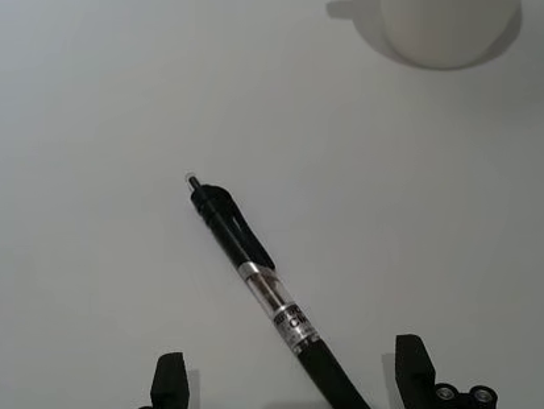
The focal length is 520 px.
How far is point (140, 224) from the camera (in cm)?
24.1
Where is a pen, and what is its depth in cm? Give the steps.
Location: (270, 294)
Endpoints: (280, 333), (306, 315)
Apparent size = sqrt((306 - 280)**2 + (333 - 315)**2) = 32 px
True size ~ 1.3 cm
Depth = focal length * true size / apparent size = 520 * 1.3 / 32 = 21.1 cm
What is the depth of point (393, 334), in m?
0.22
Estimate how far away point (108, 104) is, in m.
0.26
